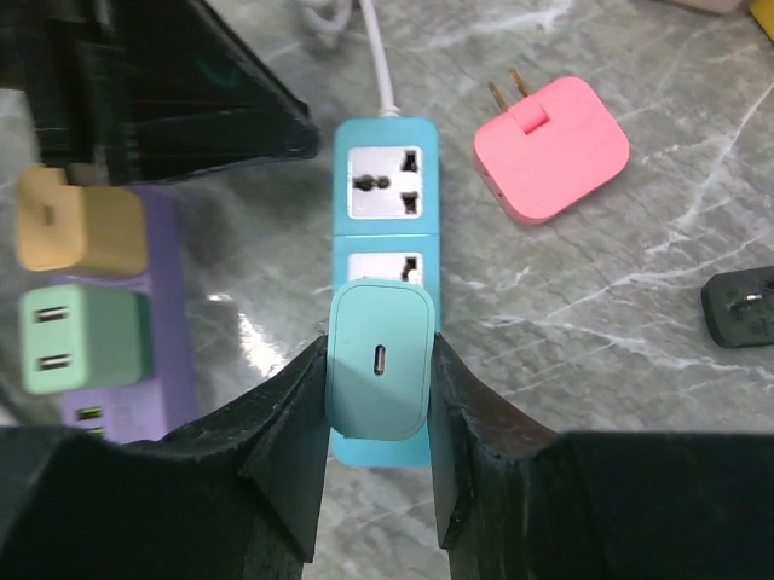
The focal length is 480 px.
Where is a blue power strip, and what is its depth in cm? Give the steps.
Position in the image: (413, 232)
Opposite edges: (334, 224), (439, 224)
Apparent size = 439 - 334 = 105 px
Actual size ~ 4.8 cm
Depth = focal length * actual size / apparent size = 480 * 4.8 / 105 = 21.9 cm
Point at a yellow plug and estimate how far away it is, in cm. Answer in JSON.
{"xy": [74, 228], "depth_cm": 18.2}
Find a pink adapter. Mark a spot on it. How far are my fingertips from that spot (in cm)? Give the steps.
Where the fingertips would meet: pixel (378, 346), depth ~ 14.9 cm
Pink adapter: pixel (554, 145), depth ~ 22.8 cm
Ahead = object depth - fingertip depth = 22.8 - 14.9 = 7.9 cm
Right of the fingertips ~ 8.2 cm
Down from the fingertips ~ -8.7 cm
Straight-line distance = sqrt(ahead**2 + right**2 + down**2) = sqrt(7.9**2 + 8.2**2 + (-8.7)**2) = 14.3 cm
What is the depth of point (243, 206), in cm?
25.3
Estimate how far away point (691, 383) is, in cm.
23.1
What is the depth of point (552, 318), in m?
0.238
